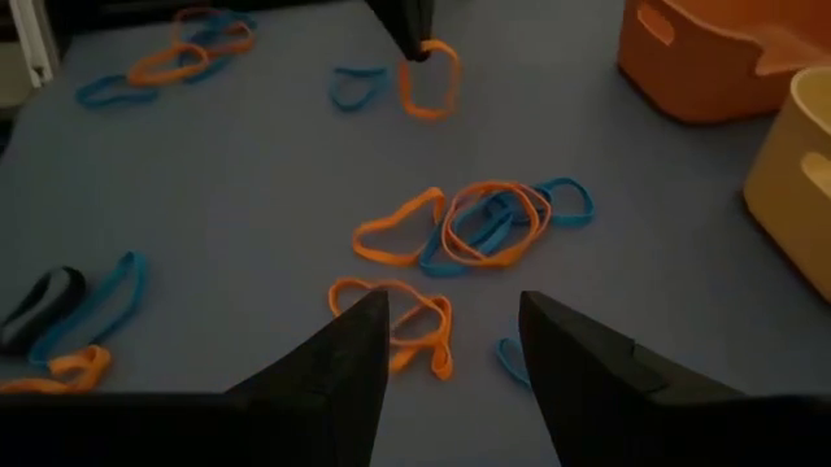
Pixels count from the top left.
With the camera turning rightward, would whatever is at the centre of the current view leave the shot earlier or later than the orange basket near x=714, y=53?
Earlier.
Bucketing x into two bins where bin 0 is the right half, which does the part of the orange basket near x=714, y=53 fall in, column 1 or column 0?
Column 0.
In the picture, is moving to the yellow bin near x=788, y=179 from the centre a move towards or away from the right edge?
Towards.
